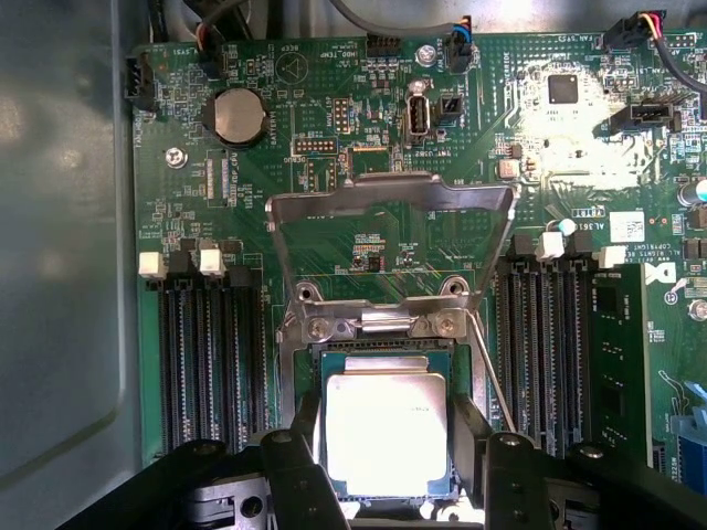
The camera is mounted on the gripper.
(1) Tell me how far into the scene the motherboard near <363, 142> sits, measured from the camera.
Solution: 16.4 centimeters from the camera.
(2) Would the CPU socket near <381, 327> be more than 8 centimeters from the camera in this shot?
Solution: yes
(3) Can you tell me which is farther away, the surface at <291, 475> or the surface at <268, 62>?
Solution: The more distant is the surface at <268, 62>.
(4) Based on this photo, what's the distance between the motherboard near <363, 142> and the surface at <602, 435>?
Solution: 13.7 centimeters or so.
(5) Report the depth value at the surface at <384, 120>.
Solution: Its depth is about 16.4 centimeters.
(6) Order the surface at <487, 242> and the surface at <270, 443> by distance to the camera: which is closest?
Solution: the surface at <270, 443>
